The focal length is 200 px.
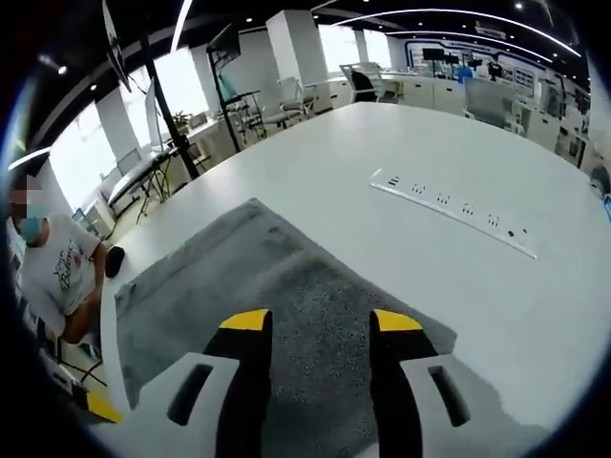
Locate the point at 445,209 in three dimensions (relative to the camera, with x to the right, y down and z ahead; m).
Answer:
(0.175, -0.019, 0.232)

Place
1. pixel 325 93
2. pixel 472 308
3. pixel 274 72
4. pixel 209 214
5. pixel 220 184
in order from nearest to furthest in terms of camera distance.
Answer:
pixel 472 308
pixel 209 214
pixel 220 184
pixel 325 93
pixel 274 72

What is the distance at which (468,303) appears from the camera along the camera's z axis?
0.456 feet

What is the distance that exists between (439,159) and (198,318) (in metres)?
0.466

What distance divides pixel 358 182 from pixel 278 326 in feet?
0.795

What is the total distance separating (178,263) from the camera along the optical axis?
0.262 meters

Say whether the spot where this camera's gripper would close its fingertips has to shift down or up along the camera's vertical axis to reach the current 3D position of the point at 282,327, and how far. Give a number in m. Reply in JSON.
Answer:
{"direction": "down", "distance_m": 0.042}

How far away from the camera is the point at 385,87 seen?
2.011 metres

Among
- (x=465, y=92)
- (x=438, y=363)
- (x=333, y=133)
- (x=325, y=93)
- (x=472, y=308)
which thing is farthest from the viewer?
(x=325, y=93)

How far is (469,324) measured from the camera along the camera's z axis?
4.90 inches

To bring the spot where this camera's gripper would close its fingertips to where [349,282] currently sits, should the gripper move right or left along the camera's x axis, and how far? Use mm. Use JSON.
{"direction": "right", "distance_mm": 22}

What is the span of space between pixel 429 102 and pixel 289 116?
1922 mm

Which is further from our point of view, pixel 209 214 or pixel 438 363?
pixel 209 214

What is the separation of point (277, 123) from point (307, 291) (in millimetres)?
2973

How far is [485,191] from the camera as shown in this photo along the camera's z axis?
0.237 metres

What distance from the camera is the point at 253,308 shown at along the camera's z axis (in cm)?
18.9

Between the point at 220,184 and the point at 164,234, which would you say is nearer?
the point at 164,234

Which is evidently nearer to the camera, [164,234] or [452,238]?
[452,238]

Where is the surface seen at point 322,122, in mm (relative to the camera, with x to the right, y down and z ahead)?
(22, -348, 637)

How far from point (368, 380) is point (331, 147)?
0.444 m

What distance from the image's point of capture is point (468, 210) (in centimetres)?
22.0

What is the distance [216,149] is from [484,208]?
3.181 metres

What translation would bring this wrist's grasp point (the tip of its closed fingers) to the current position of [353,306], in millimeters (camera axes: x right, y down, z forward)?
(23, 21, 43)

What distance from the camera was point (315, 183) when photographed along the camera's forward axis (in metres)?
0.340

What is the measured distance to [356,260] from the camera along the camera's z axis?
0.686ft

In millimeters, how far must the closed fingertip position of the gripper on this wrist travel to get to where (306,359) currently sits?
63

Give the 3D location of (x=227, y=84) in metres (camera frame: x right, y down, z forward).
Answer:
(-0.737, -1.162, 1.275)
